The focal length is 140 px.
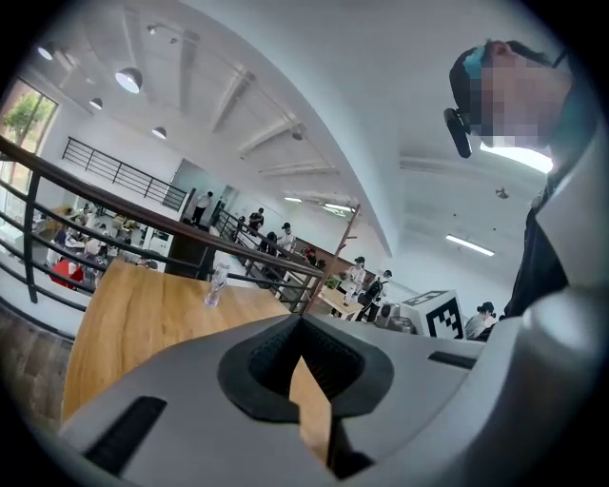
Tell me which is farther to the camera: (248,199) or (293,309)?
(248,199)

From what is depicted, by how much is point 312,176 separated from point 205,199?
4287 millimetres

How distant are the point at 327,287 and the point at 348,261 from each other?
9.804 ft

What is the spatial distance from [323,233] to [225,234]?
3564mm

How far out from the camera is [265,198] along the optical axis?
623.6cm

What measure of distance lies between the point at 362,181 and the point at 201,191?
20.996ft

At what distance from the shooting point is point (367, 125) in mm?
1351

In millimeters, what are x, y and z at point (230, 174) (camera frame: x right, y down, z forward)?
(-3066, -3024, 5488)

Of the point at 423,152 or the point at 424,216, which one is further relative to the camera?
the point at 424,216

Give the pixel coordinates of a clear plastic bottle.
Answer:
(218, 282)

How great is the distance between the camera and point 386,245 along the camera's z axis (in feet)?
10.682

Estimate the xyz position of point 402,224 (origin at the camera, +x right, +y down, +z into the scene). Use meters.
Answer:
(2.859, -0.590, 3.624)

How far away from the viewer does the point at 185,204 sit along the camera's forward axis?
12.793 feet

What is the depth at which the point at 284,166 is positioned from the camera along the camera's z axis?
4.746 m

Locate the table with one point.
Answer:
[143, 323]

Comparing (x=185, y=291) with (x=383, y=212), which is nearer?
(x=185, y=291)

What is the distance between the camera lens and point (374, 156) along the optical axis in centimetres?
162.4

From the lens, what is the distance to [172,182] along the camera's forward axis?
14.311ft

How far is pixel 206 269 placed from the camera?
828 mm
